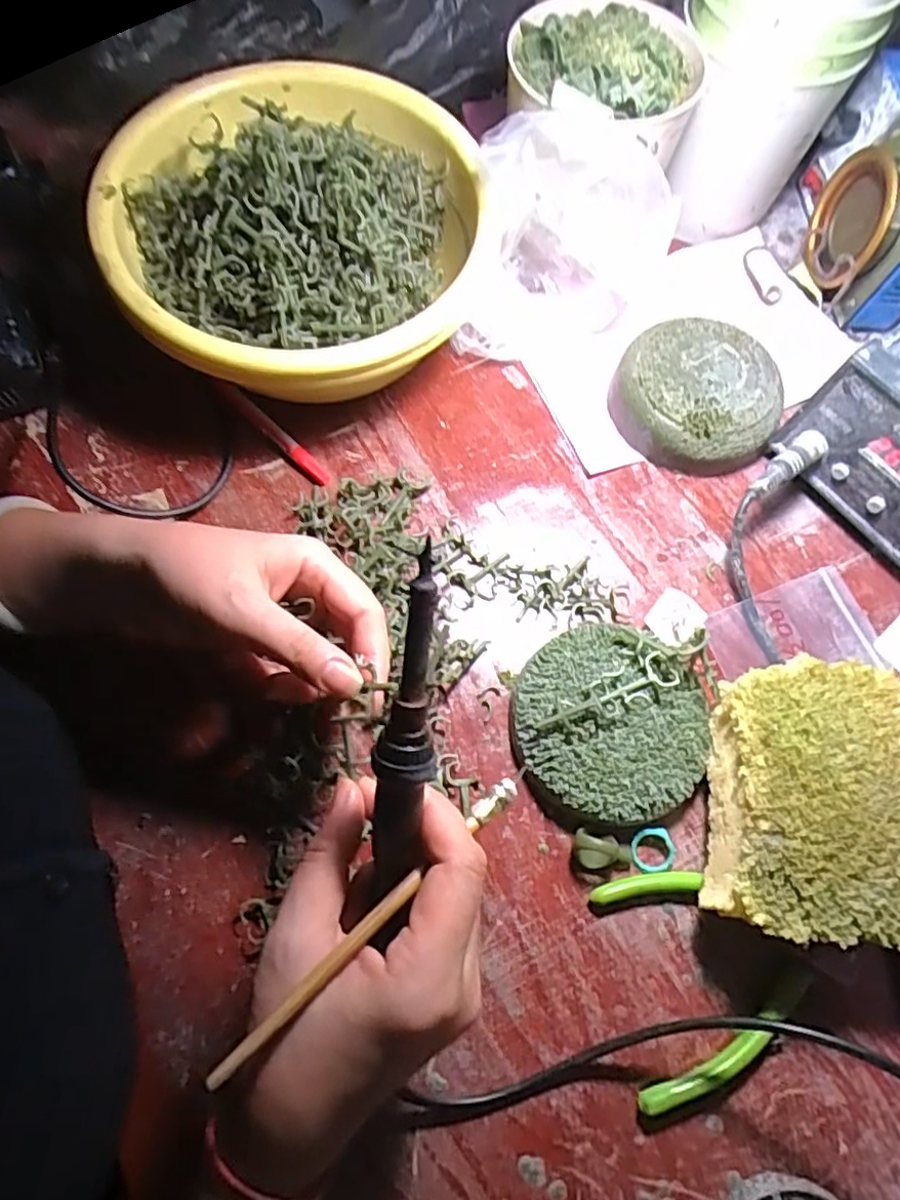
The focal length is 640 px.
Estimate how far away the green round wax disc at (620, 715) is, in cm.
34.4
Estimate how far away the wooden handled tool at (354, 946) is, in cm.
23.1
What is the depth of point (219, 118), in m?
0.343
